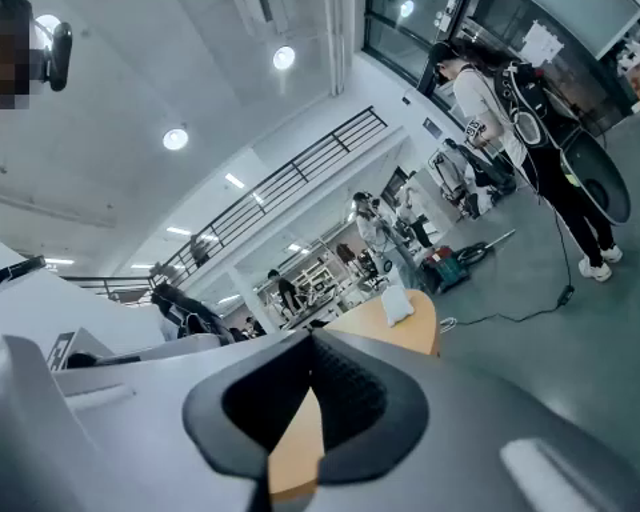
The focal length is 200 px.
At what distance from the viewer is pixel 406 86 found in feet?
8.26

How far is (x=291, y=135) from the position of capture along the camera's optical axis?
365.8cm

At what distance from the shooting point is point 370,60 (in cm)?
257.4

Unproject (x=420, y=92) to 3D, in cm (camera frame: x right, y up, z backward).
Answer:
(168.5, 264.3, -248.4)

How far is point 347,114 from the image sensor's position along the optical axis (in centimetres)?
354.5

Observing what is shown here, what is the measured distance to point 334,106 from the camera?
11.692 feet

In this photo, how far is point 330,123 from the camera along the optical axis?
3588mm

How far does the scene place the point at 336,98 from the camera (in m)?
3.55

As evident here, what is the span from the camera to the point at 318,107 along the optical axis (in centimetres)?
359.3

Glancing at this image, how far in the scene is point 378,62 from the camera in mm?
2557

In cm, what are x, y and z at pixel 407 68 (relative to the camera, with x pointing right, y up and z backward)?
(147.7, 305.7, -235.6)
